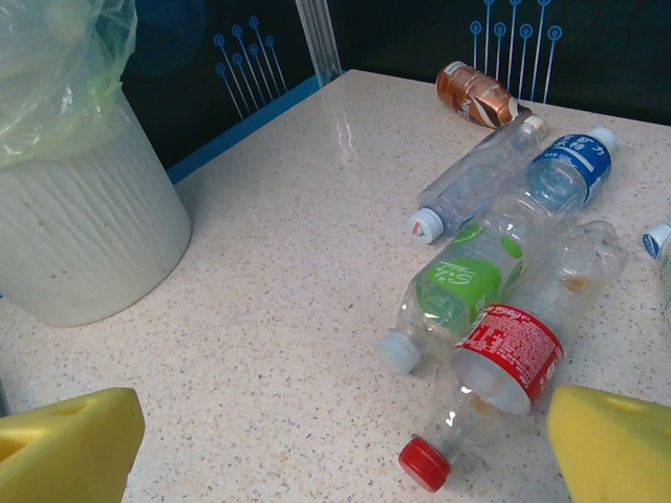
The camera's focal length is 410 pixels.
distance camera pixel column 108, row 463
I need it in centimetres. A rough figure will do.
The camera is 8 cm from pixel column 108, row 463.
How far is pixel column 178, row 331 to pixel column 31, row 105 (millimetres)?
234 mm
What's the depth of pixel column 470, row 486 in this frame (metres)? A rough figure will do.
Roughly 0.27 m.
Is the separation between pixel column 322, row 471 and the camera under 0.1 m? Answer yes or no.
No.
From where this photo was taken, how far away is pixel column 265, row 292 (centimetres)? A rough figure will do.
43 cm.
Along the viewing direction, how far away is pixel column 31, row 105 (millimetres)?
I'd estimate 313 mm.
